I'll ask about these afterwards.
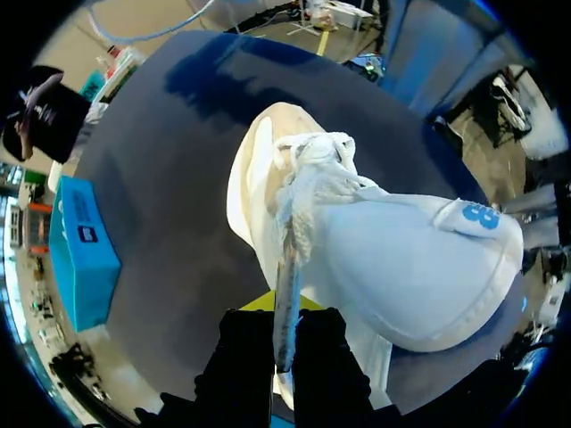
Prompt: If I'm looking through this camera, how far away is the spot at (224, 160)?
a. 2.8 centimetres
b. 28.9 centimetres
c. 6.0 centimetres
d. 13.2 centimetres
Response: b

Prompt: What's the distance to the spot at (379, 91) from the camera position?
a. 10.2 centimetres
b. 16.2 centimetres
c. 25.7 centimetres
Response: c

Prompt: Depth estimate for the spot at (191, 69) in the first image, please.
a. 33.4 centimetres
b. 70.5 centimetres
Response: a

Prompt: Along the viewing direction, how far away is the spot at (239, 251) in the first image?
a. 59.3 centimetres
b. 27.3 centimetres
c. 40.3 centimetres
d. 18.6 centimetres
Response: b

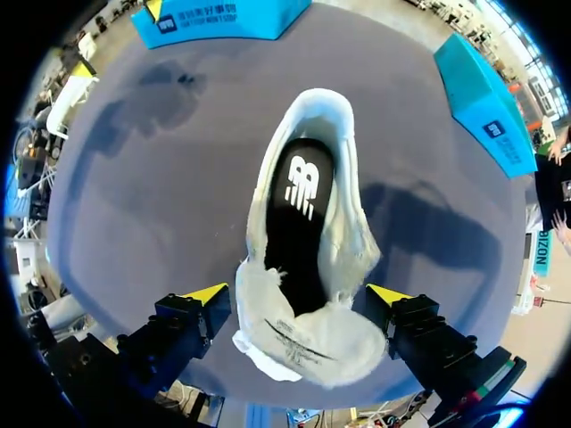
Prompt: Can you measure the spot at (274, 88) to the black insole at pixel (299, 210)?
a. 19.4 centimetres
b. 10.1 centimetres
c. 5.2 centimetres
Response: a

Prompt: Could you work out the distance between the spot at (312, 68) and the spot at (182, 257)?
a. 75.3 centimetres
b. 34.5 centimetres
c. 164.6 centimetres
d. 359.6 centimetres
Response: b

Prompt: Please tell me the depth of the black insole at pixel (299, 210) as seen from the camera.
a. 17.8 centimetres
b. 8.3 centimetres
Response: a

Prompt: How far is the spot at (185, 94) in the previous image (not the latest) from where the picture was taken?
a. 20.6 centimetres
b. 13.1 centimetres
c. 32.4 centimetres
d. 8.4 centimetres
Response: c

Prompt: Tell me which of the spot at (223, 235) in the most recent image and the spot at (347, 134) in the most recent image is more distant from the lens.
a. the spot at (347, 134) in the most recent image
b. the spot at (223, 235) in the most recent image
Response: b

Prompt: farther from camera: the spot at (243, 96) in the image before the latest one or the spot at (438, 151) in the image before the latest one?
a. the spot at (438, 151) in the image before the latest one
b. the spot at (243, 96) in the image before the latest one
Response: b

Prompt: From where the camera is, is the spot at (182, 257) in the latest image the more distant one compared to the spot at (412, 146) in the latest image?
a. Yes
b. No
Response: b

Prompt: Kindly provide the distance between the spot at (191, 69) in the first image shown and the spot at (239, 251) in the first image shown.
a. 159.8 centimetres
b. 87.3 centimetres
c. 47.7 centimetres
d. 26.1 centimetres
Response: c

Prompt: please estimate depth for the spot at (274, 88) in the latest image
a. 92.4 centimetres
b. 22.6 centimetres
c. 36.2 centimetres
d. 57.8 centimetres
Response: b

